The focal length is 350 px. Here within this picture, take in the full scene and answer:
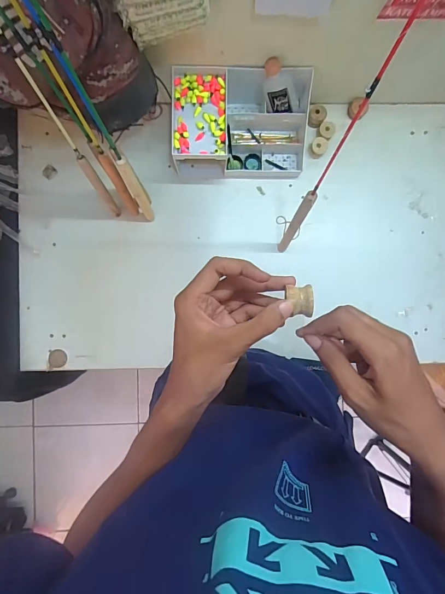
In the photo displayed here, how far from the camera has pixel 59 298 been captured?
648 millimetres

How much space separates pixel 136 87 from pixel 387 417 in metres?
0.53

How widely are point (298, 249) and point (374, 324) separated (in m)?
0.40

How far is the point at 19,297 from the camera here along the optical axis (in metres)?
0.64

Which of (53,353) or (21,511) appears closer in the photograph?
(53,353)

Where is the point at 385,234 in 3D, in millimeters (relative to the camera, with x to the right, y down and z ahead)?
(309, -118, 660)

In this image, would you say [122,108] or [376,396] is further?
[122,108]

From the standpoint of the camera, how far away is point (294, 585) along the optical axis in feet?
0.66

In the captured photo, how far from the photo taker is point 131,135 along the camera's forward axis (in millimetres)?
647

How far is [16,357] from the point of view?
2.068 ft

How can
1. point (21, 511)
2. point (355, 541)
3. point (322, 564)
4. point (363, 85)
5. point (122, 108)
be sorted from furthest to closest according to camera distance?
point (21, 511), point (363, 85), point (122, 108), point (355, 541), point (322, 564)

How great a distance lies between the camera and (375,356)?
0.878 ft

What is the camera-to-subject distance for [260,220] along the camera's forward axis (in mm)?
668

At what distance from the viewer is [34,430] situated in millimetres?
1321

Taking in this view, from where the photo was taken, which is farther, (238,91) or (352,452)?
(238,91)

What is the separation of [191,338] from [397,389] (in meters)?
0.17

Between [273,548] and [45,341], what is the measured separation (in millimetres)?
555

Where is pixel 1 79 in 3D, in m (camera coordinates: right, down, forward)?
(-0.213, -0.210, 0.335)

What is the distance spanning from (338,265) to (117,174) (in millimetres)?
421

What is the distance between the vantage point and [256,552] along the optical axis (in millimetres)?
218

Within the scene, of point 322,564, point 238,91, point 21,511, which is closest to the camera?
point 322,564

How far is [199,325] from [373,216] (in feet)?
1.68

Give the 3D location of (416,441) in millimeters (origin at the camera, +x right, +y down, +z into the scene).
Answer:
(148, 110, 264)
